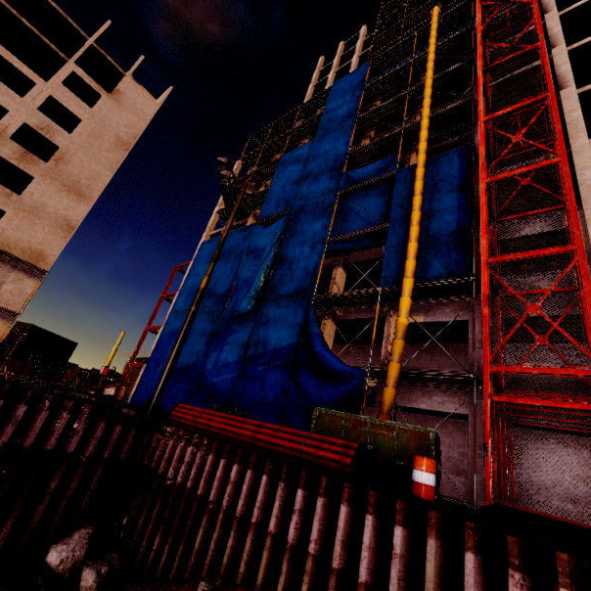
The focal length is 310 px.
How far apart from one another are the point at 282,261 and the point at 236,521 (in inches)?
630

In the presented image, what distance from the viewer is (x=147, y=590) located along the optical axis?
22.3 feet

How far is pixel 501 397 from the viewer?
30.0 feet

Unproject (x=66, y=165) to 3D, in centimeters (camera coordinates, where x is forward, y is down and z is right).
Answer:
(2960, -1233, -2180)

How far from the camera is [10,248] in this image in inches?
1021

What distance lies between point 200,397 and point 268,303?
283 inches

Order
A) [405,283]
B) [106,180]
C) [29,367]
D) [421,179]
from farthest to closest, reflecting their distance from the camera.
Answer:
1. [106,180]
2. [29,367]
3. [421,179]
4. [405,283]

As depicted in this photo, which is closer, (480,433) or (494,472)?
(494,472)

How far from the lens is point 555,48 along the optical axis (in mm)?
17885

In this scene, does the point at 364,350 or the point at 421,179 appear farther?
the point at 364,350

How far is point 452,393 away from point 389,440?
203 inches

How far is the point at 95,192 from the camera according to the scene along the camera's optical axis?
3132 centimetres

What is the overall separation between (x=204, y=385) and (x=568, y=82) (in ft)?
86.1

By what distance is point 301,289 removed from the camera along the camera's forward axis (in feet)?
60.7

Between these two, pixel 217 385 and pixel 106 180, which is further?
pixel 106 180

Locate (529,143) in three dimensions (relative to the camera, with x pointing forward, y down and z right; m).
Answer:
(12.69, -6.15, 9.48)

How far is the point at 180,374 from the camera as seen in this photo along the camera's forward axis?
22049mm

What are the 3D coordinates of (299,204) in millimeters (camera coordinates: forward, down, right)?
(23277, -6811, 336)

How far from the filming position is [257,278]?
21.0 m

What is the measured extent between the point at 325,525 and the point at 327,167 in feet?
73.7

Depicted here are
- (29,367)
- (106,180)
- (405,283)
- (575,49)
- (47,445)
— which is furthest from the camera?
(106,180)

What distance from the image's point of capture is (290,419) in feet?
47.6

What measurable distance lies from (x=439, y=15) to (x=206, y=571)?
35.1 metres
